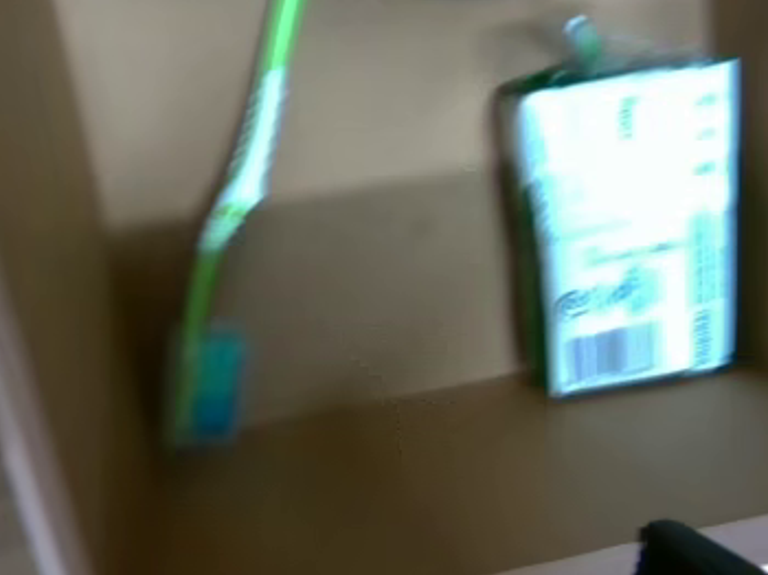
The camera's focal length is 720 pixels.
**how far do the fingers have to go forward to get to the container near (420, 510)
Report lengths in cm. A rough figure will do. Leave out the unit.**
6

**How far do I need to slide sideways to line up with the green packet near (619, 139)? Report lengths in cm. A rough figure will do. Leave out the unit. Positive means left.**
-8

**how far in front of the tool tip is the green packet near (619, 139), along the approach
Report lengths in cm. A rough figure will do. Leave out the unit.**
12

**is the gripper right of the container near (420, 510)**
no

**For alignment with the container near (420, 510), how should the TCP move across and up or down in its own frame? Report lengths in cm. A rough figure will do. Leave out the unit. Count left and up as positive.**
[-3, -5]

